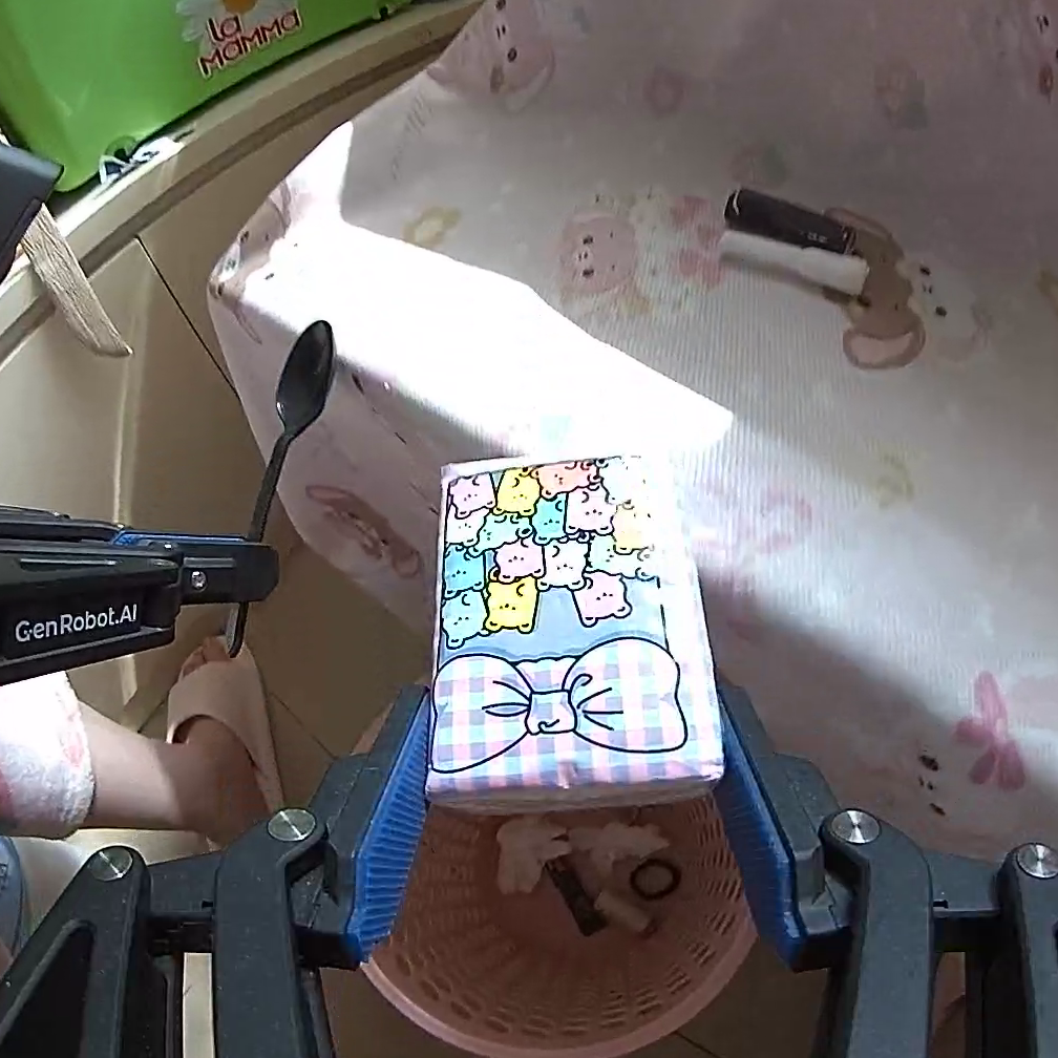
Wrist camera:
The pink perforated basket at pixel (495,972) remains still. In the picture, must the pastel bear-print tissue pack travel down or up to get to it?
down
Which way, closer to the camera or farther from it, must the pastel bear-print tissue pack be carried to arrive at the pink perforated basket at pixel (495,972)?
farther
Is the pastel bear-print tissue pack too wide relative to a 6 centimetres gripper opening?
No
